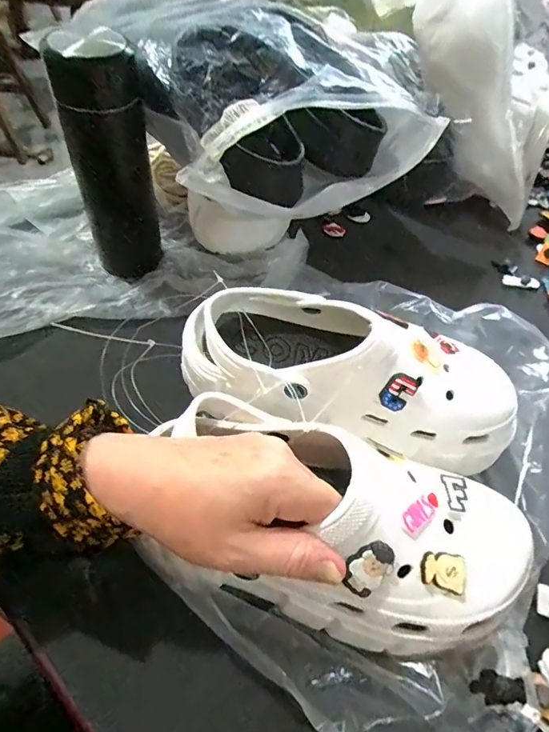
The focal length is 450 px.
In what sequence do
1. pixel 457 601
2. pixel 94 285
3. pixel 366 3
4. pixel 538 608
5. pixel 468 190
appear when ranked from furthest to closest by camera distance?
pixel 366 3 → pixel 468 190 → pixel 94 285 → pixel 538 608 → pixel 457 601

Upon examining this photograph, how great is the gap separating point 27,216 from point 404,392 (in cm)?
44.4

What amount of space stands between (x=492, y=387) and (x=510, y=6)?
0.374 m

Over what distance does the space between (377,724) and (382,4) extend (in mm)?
1332

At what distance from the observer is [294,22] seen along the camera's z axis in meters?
0.395

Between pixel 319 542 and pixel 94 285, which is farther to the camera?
pixel 94 285

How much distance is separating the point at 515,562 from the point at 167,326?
0.342 m

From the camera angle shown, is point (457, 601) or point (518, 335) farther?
point (518, 335)

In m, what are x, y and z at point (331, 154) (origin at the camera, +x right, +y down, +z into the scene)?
(0.051, -0.190, 0.406)

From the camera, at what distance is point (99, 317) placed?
42.3 centimetres

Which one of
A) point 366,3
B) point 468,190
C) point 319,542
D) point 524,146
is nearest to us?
point 319,542

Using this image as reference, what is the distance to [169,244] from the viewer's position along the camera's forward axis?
48.6 centimetres

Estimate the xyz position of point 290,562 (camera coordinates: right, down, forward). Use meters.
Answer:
(0.008, 0.093, 0.214)

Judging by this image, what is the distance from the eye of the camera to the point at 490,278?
51.4 centimetres

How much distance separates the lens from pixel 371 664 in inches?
10.37

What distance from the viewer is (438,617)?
0.242 meters

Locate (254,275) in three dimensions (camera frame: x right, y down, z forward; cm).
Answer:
(-2.1, -9.2, 45.8)

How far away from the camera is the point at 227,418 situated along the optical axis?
0.954 ft

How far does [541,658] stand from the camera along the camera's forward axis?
0.291 m

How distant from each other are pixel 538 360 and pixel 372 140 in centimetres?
24.8

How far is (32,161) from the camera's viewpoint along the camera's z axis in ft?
5.496

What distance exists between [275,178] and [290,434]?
0.748ft

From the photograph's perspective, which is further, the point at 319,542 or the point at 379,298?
the point at 379,298
